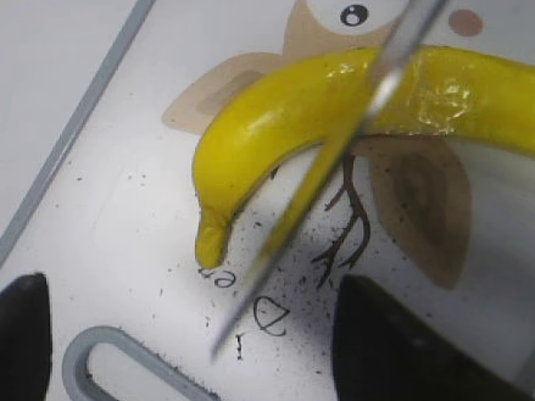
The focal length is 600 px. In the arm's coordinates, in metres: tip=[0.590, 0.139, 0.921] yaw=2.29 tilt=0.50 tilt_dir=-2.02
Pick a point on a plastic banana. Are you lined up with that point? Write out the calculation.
Plastic banana: at (458, 94)
Where the gripper would land: (255, 270)
Gap right in the image ≈ 0.077 m
Gap up in the image ≈ 0.067 m
Image right, in the arm's axes = (cos(yaw), sin(yaw)) = (cos(2.29), sin(2.29)) = (-0.659, 0.752)
Image up, in the arm's axes = (-sin(yaw), cos(yaw)) = (-0.752, -0.659)
Move = gap right × image right + gap up × image up = 0.077 × (-0.659, 0.752) + 0.067 × (-0.752, -0.659) = (-0.101, 0.014) m
Goal = tip + move = (0.590, 0.139) + (-0.101, 0.014) = (0.489, 0.153) m
Distance to move = √((-0.101)² + 0.014²) = 0.102 m
Lined up (within 0.02 m)? 0.102 ≥ 0.02, so no
